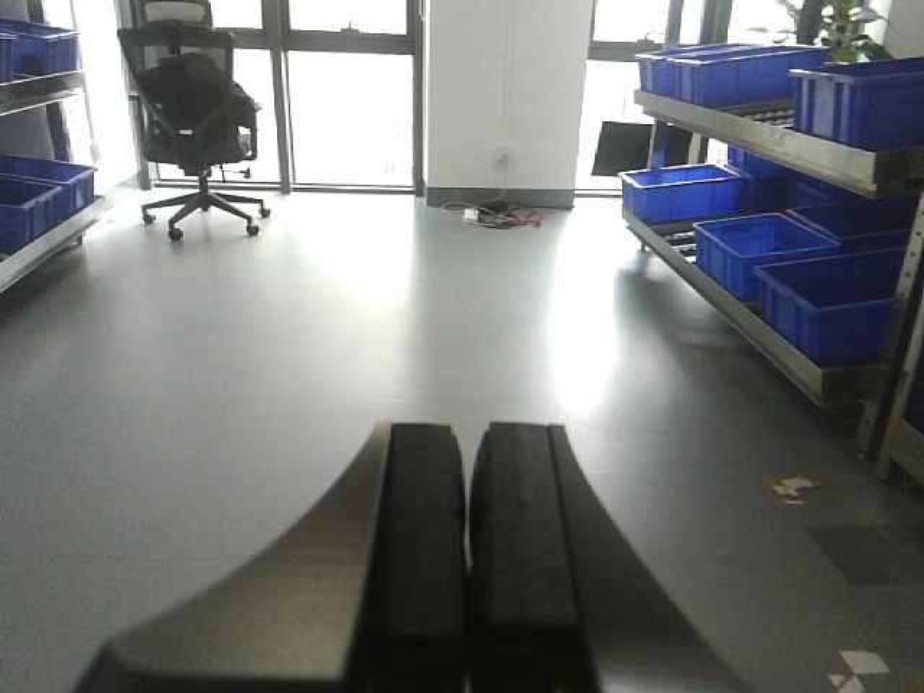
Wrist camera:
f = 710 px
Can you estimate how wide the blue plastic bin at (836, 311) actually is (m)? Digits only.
0.345
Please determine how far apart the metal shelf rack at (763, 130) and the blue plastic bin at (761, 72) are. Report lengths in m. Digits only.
0.558
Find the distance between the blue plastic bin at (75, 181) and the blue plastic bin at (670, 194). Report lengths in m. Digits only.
2.514
